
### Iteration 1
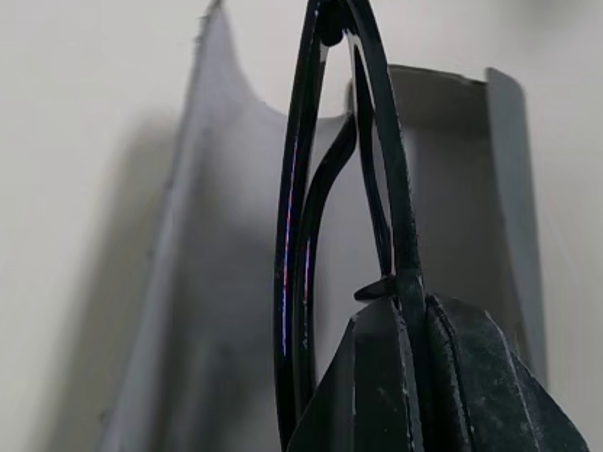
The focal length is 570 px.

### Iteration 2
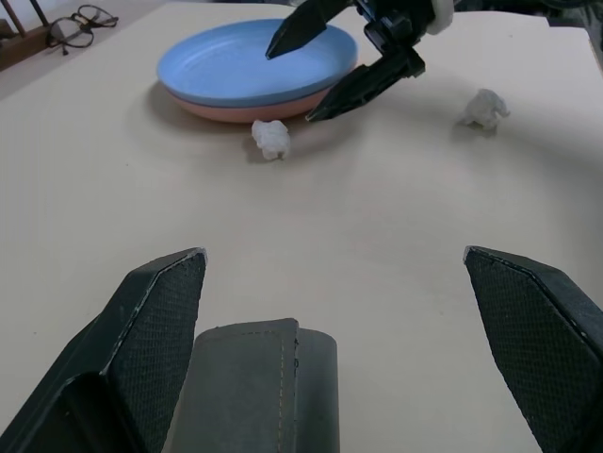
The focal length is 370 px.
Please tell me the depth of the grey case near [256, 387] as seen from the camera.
13.5 centimeters.
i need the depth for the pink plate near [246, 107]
29.2 centimeters.
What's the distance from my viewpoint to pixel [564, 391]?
6.4 centimeters.
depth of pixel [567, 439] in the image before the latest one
5.9 centimeters.
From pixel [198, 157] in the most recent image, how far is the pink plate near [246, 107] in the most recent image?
5.5 centimeters.
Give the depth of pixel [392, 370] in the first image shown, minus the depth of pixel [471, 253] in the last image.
-3.1 centimeters.
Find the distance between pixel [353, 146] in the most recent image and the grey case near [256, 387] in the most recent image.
20.6 centimeters.
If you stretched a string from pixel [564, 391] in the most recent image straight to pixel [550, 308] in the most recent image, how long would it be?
1.4 centimeters.
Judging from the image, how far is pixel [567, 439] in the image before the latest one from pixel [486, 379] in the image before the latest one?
1.1 centimeters.
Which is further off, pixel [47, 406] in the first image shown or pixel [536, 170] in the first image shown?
Pixel [536, 170] in the first image shown.
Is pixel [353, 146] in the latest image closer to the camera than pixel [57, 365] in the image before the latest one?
No.
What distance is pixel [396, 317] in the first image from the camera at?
7.9 centimeters.
